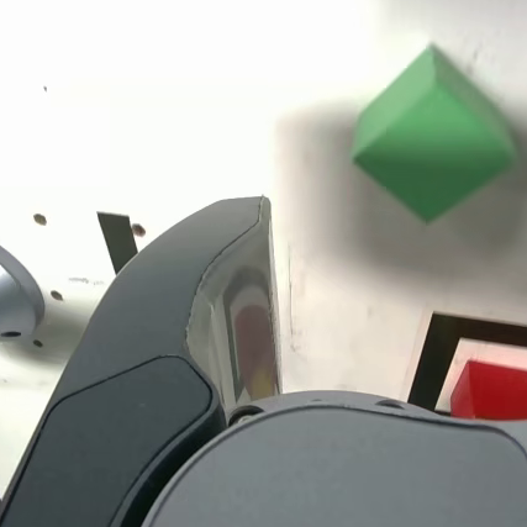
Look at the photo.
Could you tell me the width of the green cube? No need to be exact.
5 centimeters.
